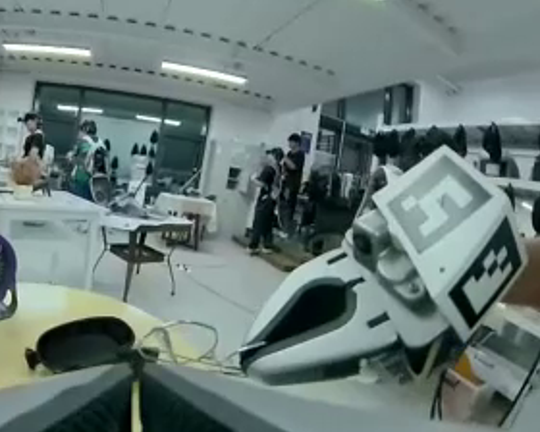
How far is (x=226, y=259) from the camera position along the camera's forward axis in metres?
4.012

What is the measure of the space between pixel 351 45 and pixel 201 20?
173.7 centimetres

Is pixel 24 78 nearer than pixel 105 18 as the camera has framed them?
No

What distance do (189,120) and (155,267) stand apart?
2.825 meters

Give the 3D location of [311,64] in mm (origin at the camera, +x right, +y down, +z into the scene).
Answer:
(684, -2057, 4067)

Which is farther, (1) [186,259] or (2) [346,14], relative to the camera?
(1) [186,259]

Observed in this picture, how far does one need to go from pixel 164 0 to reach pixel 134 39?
0.763 metres

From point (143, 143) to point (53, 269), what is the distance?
3039 millimetres

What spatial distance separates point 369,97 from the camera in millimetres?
7591

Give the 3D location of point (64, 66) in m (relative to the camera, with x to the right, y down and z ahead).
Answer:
(-3.007, -2.520, 3.531)

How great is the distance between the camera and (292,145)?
16.720 ft

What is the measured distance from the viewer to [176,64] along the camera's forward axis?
139.78 inches

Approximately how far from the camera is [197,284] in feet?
9.142

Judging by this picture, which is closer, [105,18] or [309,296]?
[309,296]

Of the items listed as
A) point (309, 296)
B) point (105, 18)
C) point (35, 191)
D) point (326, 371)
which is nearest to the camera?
point (326, 371)

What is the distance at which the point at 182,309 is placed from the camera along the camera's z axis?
216.8 cm

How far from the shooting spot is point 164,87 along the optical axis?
4.400 m

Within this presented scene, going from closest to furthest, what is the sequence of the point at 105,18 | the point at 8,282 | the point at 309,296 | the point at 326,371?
1. the point at 326,371
2. the point at 309,296
3. the point at 8,282
4. the point at 105,18

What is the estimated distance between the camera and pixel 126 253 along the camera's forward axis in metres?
1.994

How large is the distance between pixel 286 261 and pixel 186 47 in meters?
3.176

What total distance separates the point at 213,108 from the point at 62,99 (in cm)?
254.8

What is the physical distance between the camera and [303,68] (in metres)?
4.179

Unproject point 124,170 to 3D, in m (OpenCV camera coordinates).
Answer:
(-2.253, -0.763, 4.224)
